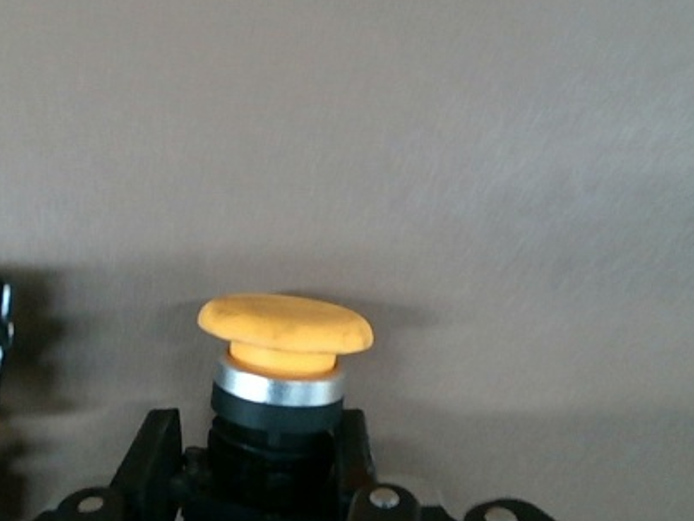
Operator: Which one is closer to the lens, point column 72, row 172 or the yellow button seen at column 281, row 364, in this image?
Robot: The yellow button seen at column 281, row 364
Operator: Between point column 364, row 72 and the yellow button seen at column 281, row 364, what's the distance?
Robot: ~8.0 centimeters
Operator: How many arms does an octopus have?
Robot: Eight
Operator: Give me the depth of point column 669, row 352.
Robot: ~17.5 centimeters
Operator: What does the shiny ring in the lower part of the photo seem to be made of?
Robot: Silvery metal
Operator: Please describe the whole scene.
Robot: A yellow mushroom-shaped button with a silvery collar and black base sits between black gripper parts at the bottom of the photo. Behind it is a plain grey surface with soft shadows. Part of a dark, shiny object shows at the left edge.
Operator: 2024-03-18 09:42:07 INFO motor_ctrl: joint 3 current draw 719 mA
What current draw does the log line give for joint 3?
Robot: 719 mA
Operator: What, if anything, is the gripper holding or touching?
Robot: It appears to be holding a yellow mushroom-shaped push button by its black base.
